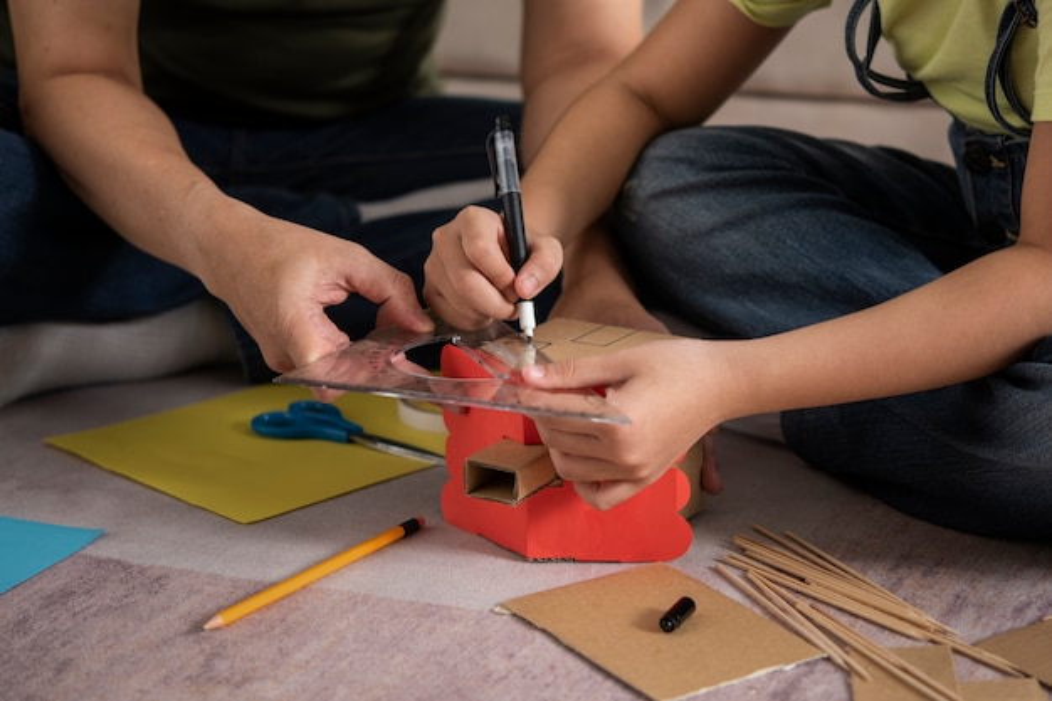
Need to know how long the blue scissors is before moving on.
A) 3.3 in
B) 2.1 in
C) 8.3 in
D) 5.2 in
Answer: D
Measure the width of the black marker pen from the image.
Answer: 0.4 in
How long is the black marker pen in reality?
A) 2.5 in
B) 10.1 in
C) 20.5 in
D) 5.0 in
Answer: D
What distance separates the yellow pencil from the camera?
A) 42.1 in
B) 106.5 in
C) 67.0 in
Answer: A
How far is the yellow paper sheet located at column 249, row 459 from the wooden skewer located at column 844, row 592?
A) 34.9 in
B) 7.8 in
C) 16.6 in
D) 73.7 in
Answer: C
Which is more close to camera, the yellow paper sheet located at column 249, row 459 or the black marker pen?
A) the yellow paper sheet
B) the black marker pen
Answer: B
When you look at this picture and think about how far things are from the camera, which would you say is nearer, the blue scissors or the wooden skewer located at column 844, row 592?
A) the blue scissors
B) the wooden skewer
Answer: B
